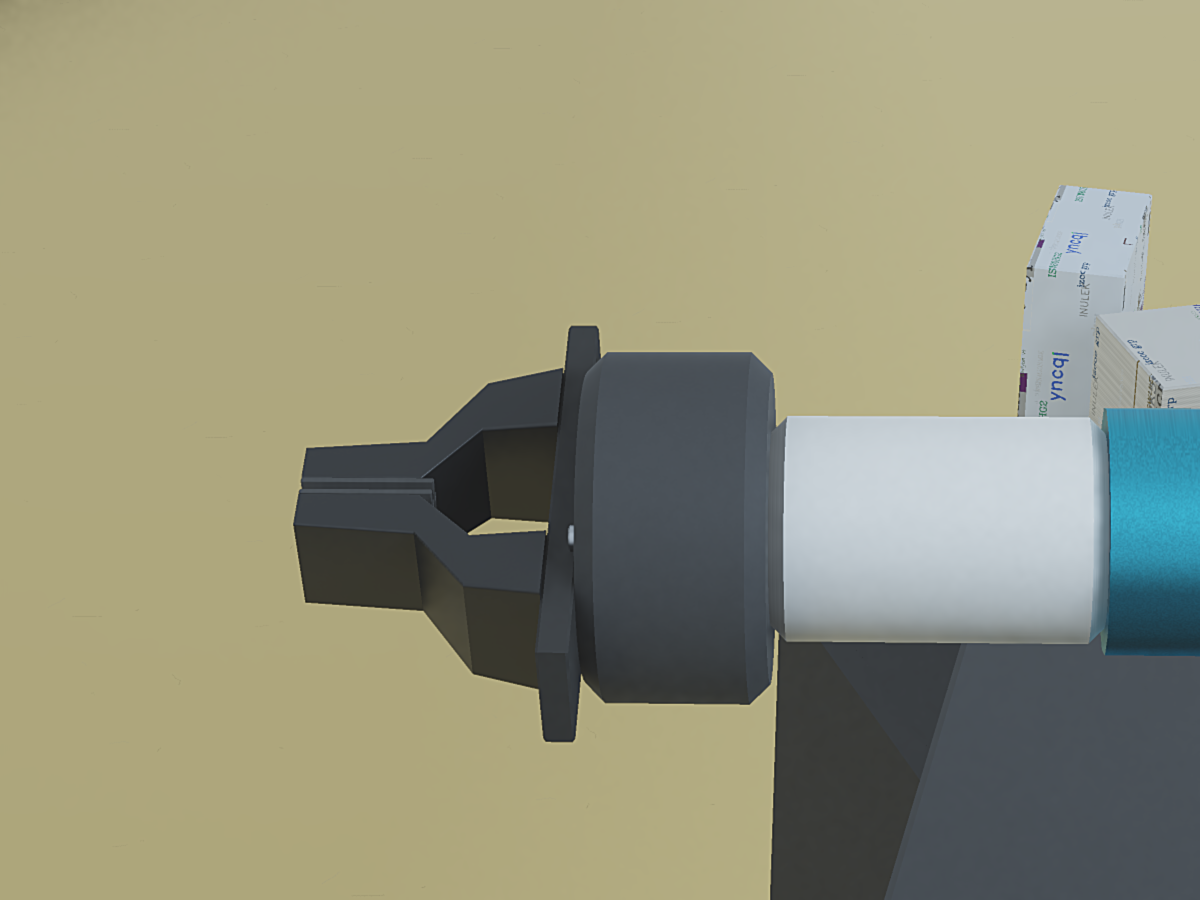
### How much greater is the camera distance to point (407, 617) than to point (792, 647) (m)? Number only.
1.16

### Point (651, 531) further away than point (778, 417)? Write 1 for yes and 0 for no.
0

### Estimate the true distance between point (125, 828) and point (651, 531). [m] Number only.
1.92

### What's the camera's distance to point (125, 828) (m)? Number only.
2.55

